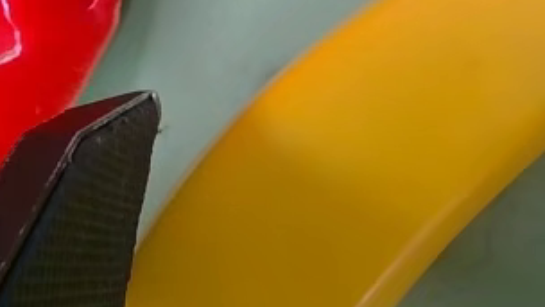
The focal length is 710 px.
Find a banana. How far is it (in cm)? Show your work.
Position in the image: (296, 234)
Endpoints: (264, 90), (449, 241)
Apparent size = √((449 − 264)² + (241 − 90)²) = 239 px
Actual size ≈ 3.3 cm
Depth = focal length × actual size / apparent size = 710 × 3.3 / 239 = 9.8 cm
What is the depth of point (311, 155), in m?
0.096
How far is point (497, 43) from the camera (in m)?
0.096
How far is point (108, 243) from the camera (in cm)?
8.2
